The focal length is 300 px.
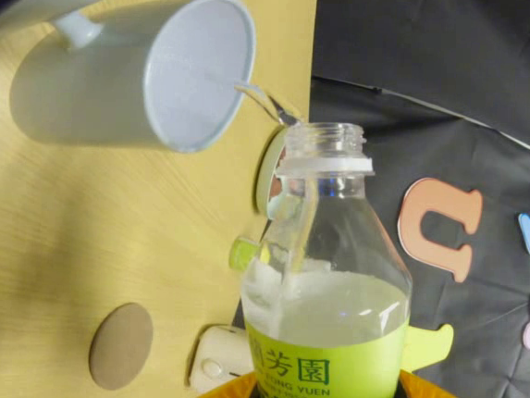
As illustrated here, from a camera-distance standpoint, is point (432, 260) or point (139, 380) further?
point (432, 260)

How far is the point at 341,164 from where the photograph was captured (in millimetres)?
98

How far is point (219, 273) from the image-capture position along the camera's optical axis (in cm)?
56.7

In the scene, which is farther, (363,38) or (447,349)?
(363,38)

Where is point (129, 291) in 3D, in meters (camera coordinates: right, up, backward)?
(-0.156, -0.105, -0.291)

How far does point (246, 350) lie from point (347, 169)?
0.40m

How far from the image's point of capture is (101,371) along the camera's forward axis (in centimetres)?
23.1

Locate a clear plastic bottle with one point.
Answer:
(328, 304)

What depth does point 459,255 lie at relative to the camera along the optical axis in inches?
27.06

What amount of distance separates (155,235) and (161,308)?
126mm

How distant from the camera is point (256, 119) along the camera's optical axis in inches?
20.27

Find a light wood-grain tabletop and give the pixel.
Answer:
[8,229]

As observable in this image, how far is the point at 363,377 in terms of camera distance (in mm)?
79

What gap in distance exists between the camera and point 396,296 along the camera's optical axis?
0.09 metres

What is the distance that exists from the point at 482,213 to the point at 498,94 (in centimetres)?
47.9

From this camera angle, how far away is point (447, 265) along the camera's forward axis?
26.82 inches

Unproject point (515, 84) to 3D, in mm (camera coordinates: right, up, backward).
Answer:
(738, 489, -629)

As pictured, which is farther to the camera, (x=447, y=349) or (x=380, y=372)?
(x=447, y=349)

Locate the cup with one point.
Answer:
(138, 76)

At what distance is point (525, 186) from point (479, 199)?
0.26 metres
